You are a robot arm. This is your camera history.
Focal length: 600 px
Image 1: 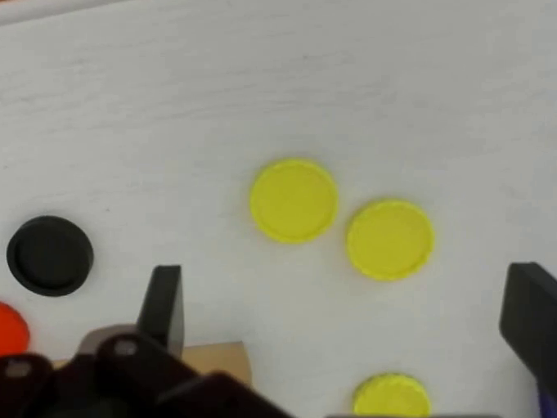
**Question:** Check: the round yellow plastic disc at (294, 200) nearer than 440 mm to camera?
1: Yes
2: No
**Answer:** 1

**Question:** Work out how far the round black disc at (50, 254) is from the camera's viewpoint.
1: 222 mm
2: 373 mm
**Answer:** 1

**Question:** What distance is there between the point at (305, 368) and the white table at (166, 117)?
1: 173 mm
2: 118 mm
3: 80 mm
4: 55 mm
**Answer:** 2

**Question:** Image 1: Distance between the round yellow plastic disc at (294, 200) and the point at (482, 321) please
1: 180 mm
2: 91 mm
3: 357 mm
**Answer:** 2

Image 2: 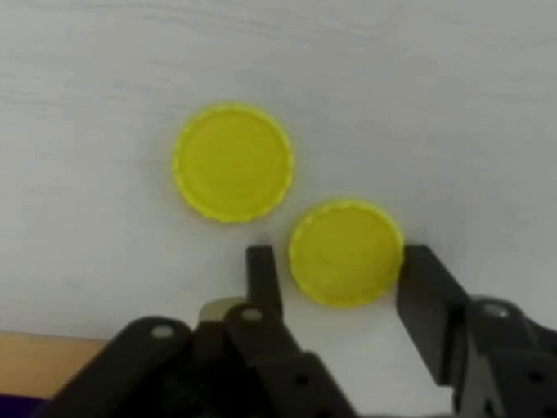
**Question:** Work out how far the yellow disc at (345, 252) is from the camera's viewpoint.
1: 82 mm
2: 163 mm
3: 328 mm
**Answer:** 2

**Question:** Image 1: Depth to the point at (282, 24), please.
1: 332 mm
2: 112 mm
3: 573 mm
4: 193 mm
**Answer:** 4

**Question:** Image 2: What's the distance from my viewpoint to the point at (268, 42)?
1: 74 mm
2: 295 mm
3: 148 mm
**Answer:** 3

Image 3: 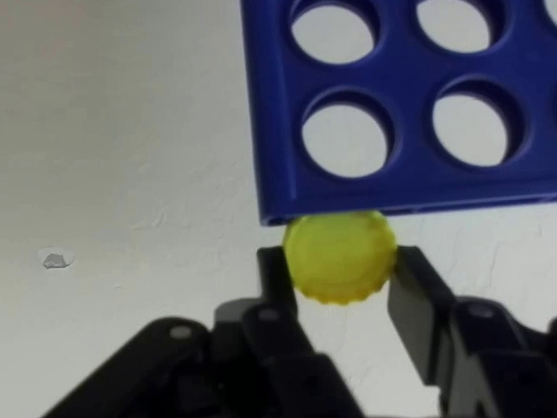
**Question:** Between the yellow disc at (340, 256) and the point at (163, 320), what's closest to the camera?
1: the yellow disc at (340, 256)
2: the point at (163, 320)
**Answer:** 2

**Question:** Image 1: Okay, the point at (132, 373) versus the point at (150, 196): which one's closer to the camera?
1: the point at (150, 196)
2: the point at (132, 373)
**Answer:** 2

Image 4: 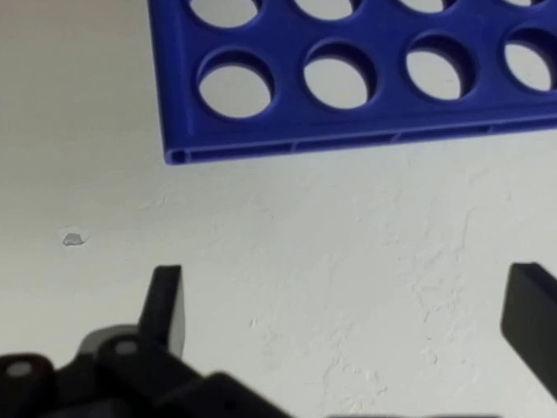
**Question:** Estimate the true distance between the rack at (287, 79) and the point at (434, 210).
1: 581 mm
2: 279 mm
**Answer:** 2

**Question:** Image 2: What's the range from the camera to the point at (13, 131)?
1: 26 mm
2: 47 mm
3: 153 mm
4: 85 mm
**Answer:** 3

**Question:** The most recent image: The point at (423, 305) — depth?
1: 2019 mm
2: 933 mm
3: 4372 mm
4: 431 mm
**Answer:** 4

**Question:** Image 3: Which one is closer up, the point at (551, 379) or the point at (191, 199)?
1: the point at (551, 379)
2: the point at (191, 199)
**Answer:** 1

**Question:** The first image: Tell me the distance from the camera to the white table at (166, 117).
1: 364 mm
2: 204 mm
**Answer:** 2

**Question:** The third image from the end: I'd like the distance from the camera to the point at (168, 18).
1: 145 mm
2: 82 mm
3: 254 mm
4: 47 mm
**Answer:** 1

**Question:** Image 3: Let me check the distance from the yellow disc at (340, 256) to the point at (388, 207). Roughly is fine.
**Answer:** 19 mm

